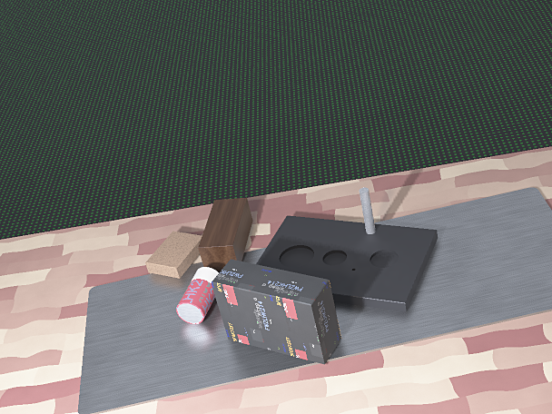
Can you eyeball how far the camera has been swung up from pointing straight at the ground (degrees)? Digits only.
56
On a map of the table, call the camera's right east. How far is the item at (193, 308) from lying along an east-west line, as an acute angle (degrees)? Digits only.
72
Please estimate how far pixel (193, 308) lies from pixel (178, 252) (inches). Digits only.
5
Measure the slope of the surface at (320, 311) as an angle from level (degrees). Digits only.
90
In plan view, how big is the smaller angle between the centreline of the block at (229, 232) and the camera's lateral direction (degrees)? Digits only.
81
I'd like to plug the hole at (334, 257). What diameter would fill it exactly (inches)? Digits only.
1
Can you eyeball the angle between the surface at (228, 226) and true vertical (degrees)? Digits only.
90
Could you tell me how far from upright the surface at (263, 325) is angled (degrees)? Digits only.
0
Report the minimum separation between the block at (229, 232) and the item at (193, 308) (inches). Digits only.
1
